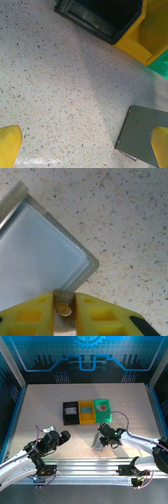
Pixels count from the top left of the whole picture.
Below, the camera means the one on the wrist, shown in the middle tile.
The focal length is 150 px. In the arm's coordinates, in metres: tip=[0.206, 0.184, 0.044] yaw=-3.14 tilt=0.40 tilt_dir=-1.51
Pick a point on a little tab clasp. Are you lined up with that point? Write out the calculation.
Little tab clasp: at (62, 307)
Going straight down, the gripper lands at: (64, 300)
Error right in the picture: about -0.001 m
Error up in the picture: about -0.001 m
Picture right, in the arm's axes = (cos(yaw), sin(yaw)) = (cos(-3.14), sin(-3.14)) = (-1.000, -0.002)
Picture up, in the arm's axes = (-sin(yaw), cos(yaw)) = (0.002, -1.000)
Move = error right * picture right + error up * picture up = -0.001 * (-1.000, -0.002) + (-0.001) * (0.002, -1.000) = (0.001, 0.001) m
New position = tip + move = (0.206, 0.184) + (0.001, 0.001) = (0.207, 0.185) m
Distance to move = sqrt(0.001^2 + 0.001^2) = 0.001 m
Lined up (within 0.02 m)? 0.001 < 0.02, so yes
